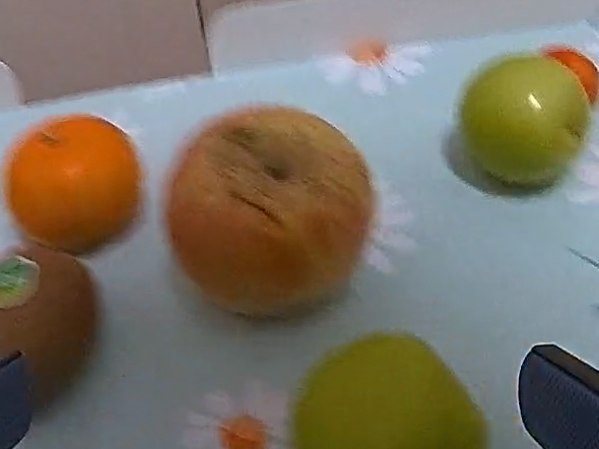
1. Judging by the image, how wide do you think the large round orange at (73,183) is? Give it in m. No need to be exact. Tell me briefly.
Just about 0.06 m.
